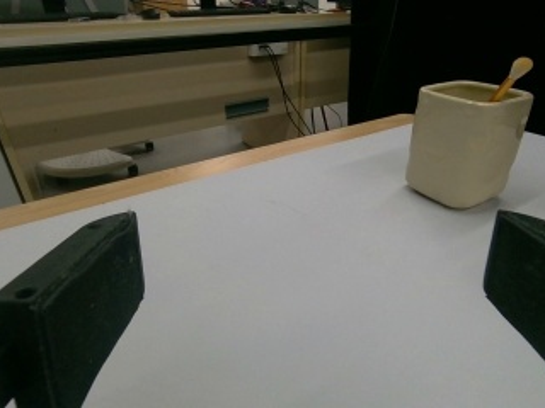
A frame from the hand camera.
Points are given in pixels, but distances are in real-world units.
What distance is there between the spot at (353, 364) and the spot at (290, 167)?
287 millimetres
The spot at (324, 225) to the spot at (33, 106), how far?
1190 millimetres
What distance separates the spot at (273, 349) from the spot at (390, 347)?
71 millimetres
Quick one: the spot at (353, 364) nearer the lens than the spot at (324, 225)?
Yes
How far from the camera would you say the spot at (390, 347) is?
224 millimetres
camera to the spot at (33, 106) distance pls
1159 millimetres
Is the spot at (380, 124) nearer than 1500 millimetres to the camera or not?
Yes
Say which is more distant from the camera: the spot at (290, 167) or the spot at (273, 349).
The spot at (290, 167)
